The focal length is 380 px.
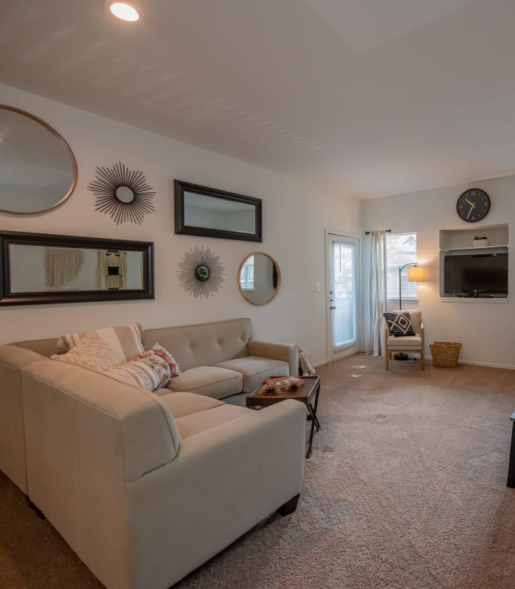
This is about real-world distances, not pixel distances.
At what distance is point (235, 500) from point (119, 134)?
116 inches

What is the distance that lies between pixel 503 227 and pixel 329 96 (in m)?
3.89

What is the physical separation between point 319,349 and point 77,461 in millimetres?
4317

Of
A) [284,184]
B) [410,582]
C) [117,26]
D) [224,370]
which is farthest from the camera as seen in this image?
[284,184]

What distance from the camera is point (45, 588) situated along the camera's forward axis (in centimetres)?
157

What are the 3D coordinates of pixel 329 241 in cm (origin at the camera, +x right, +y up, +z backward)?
(108, 79, -569)

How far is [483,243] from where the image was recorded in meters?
5.33

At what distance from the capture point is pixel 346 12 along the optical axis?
192 cm

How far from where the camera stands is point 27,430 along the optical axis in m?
1.93

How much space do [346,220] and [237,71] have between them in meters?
3.94

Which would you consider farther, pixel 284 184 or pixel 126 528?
pixel 284 184

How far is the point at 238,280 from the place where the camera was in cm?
428

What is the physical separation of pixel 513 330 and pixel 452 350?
0.80m

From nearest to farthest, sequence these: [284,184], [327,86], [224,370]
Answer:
[327,86], [224,370], [284,184]

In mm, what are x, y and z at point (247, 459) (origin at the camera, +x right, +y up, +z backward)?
(-44, -727, -1679)

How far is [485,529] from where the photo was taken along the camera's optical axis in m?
1.91

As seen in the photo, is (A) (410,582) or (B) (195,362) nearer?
(A) (410,582)

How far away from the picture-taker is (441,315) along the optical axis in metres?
5.66

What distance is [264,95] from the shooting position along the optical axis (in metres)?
2.80

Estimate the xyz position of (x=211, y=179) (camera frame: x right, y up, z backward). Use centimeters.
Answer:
(-48, 121, -401)

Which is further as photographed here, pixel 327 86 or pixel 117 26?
pixel 327 86

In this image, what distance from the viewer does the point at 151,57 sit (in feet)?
7.56

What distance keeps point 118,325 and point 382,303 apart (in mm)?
4325
